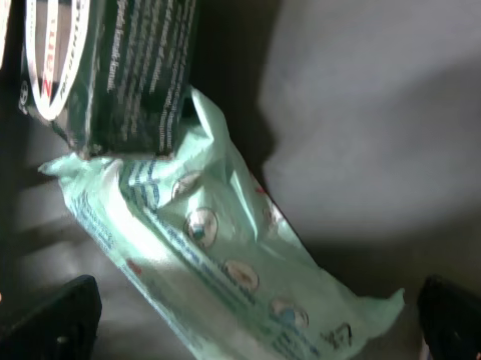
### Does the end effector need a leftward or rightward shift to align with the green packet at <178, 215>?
left

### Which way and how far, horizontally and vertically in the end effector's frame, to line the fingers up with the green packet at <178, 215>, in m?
left by 0.022 m, then up by 0.020 m

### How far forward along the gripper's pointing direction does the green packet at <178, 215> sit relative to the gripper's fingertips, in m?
around 0.012 m

